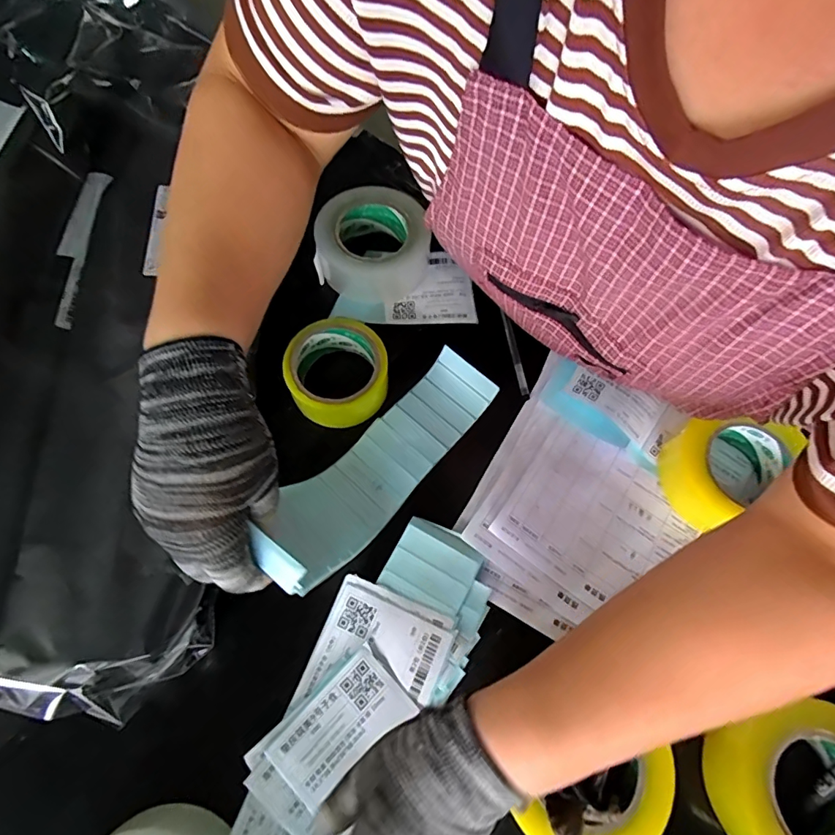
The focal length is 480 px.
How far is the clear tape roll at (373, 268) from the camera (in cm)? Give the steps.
Endpoints: (314, 242), (430, 242)
Real size: about 12.9 cm
Size in the image = 430 - 314 = 116 px
Distance = focal length * real size / size in the image = 480 * 12.9 / 116 = 53.4 cm
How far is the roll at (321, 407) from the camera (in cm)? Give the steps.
Endpoints: (337, 317), (337, 429)
Real size: about 11.2 cm
Size in the image = 429 - 317 = 112 px
Distance = focal length * real size / size in the image = 480 * 11.2 / 112 = 48.0 cm
